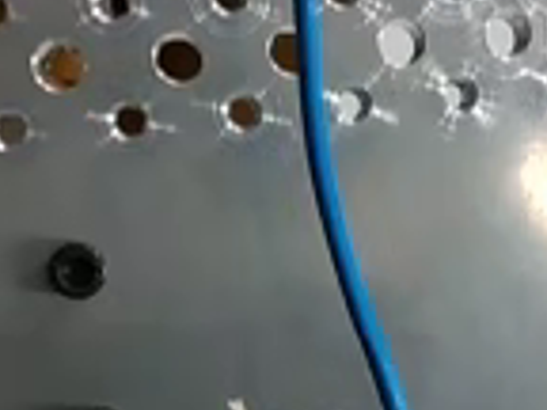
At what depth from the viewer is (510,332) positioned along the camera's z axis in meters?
0.22

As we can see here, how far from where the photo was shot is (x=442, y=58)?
212 millimetres

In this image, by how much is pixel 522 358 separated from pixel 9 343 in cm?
9.5

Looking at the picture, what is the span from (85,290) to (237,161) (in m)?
0.04

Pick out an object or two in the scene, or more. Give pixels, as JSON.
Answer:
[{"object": "blue cable", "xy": [332, 191]}]

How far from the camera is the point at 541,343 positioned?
0.710 ft

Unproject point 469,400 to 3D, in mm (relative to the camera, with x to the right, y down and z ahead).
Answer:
(37, 38, 216)

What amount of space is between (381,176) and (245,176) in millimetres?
25

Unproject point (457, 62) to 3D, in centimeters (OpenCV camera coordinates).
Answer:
(3.4, -2.6, 21.2)

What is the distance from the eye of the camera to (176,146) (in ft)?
0.69

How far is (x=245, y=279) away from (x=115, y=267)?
2.3 centimetres

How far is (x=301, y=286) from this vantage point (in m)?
0.21

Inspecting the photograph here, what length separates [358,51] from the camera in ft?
0.69

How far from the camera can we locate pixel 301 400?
21.3cm

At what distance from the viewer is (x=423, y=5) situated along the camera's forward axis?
8.32 inches
